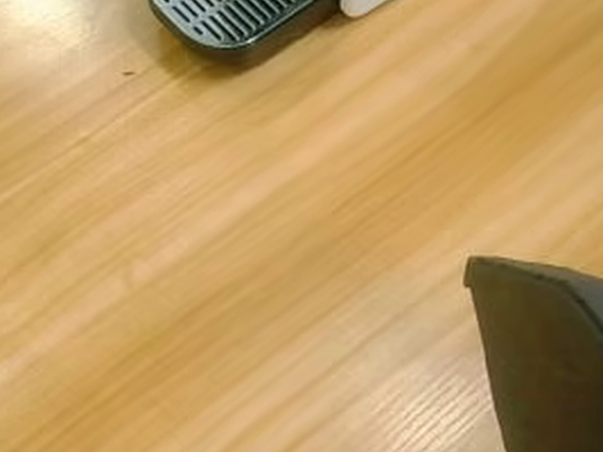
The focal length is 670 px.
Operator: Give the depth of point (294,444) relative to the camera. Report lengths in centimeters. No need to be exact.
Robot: 32 cm
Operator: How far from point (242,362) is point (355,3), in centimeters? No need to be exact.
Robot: 23 cm
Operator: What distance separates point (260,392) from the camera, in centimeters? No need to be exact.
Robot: 33 cm
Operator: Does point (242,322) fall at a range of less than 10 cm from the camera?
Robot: Nope
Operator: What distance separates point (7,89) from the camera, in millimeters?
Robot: 398 mm
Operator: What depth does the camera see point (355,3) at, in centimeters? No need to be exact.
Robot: 44 cm
